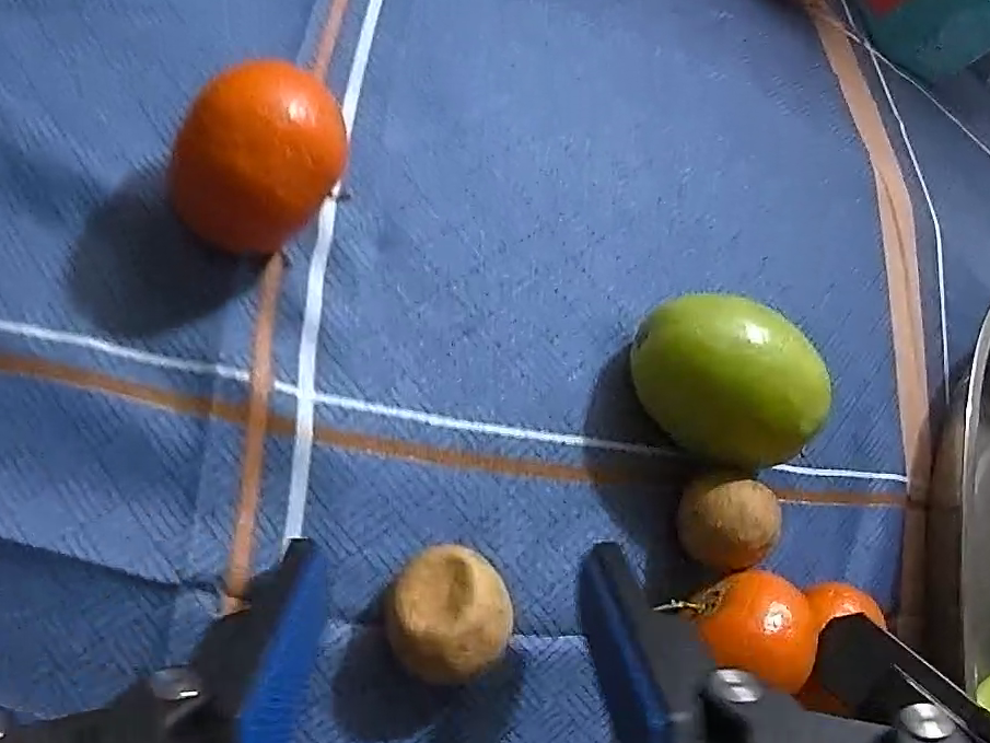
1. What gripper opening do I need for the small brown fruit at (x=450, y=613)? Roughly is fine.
1 in
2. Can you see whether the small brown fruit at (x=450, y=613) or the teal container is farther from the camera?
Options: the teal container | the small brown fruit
the teal container
